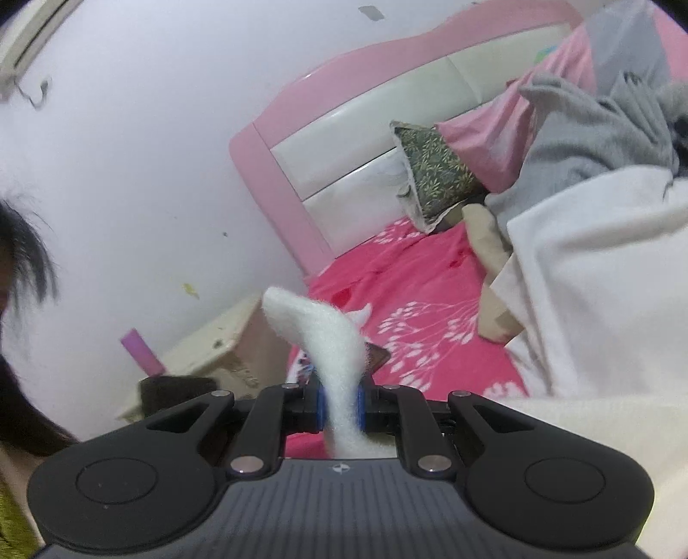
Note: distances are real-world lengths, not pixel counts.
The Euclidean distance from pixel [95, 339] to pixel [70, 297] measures 221 mm.
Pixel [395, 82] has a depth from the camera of 777 mm.
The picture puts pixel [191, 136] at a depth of 878 mm.
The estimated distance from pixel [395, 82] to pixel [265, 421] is 973 mm.
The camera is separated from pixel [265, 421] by 73 mm.
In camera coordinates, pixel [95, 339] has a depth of 1094 mm.
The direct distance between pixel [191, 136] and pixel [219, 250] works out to 402 mm.
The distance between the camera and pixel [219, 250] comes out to 1012 mm.
